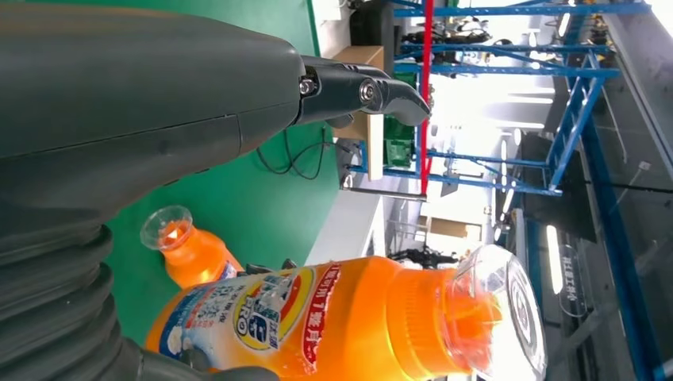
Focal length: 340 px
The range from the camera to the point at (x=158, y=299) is 43.4 cm.
